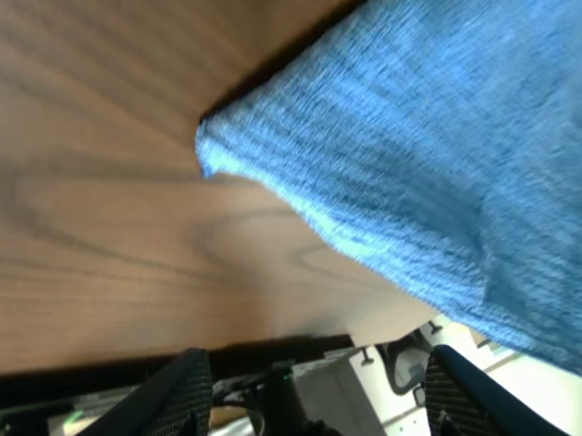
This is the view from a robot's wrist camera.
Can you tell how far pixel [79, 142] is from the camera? Roughly 14.0cm from the viewpoint.
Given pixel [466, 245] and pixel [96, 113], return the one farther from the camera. Pixel [466, 245] is the more distant one.
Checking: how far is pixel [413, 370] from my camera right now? Approximately 312.6cm.
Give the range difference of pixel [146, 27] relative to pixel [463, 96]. I'd say -5.6cm.
